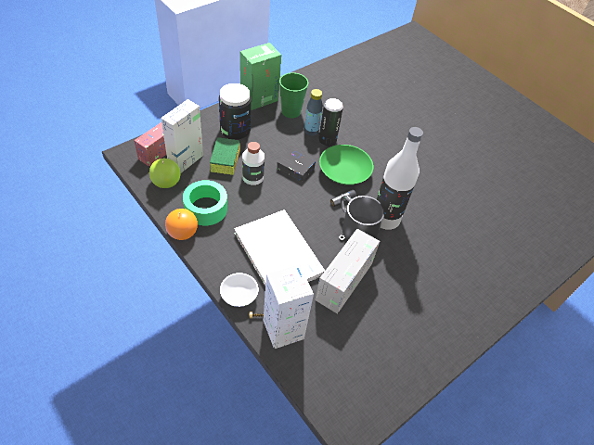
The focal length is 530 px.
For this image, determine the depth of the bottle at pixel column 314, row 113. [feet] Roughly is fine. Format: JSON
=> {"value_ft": 5}
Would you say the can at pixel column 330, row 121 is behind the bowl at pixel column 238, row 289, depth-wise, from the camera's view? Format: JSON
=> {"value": true}
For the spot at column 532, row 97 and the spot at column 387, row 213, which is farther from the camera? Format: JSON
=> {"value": "spot at column 532, row 97"}
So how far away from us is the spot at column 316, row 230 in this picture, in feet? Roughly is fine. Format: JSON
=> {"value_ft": 4}
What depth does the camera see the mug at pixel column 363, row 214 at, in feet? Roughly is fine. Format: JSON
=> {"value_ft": 4}
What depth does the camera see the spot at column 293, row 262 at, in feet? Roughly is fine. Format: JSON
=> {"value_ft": 4}
